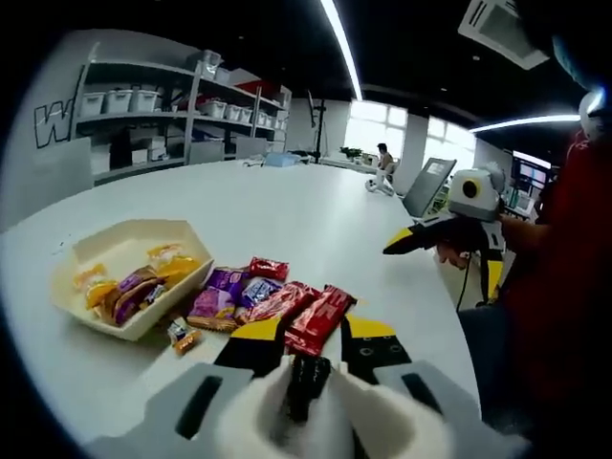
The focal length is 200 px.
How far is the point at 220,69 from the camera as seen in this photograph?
6.609 ft

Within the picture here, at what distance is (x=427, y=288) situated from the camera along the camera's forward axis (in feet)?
0.75

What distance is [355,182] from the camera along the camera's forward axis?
105.5cm

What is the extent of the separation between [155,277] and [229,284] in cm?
7.6

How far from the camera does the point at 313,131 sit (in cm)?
483.9

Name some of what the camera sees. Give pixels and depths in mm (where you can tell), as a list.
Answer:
- red bar (318,319): 152 mm
- beige tray (115,251)
- white desk (287,220): 387 mm

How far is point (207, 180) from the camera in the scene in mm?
669

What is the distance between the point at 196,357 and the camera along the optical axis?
109mm

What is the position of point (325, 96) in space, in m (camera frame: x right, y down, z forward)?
(0.457, -3.841, 4.845)

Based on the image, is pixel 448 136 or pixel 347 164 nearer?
pixel 347 164

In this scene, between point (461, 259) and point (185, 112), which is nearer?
point (461, 259)

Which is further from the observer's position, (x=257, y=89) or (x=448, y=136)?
(x=448, y=136)

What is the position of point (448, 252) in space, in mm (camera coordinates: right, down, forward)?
(216, 36, 260)

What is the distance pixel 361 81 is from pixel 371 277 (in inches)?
205.34

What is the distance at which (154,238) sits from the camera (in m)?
0.22

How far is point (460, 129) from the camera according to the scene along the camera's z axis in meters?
4.07

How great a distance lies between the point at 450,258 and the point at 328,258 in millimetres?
198

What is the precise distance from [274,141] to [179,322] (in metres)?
4.72
